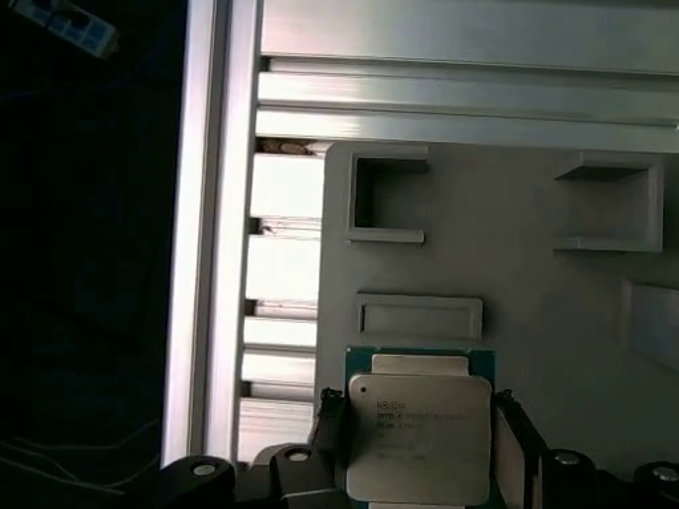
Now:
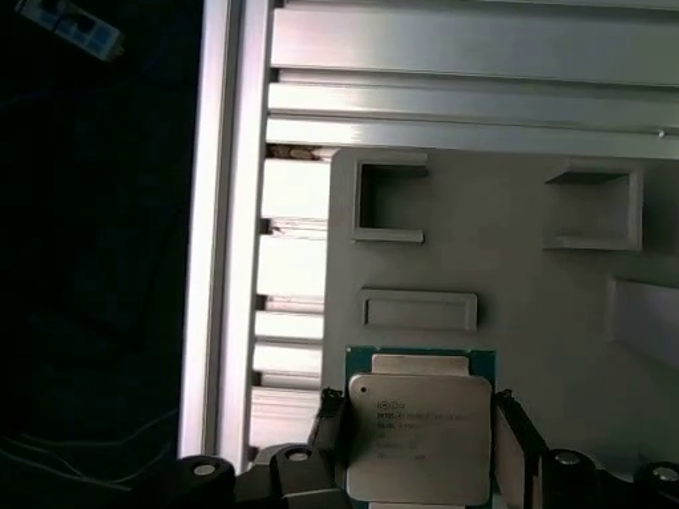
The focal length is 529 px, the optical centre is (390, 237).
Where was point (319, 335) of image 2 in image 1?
[312, 342]
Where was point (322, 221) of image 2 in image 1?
[315, 220]
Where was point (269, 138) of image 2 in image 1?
[258, 132]
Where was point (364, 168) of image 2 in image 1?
[361, 162]
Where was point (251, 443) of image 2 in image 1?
[239, 457]
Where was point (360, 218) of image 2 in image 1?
[356, 217]
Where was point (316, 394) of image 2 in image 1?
[308, 404]
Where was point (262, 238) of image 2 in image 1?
[251, 239]
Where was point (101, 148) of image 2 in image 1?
[96, 146]
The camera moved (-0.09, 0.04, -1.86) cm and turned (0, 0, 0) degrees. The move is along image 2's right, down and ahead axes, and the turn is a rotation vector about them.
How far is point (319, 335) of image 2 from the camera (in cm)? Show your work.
Same point in image 1: (312, 342)
Lens distortion: small
Corrected for the turn = (312, 342) rotated by (0, 0, 0) degrees = (312, 342)
Disparity in x = 312 - 319 = -7 px, too small to triangulate
Depth by eye ≈ 27.4 cm
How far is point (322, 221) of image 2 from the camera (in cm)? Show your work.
Same point in image 1: (315, 220)
Lens distortion: small
Corrected for the turn = (315, 220) rotated by (0, 0, 0) degrees = (315, 220)
Disparity in x = 315 - 322 = -7 px, too small to triangulate
Depth by eye ≈ 27.6 cm
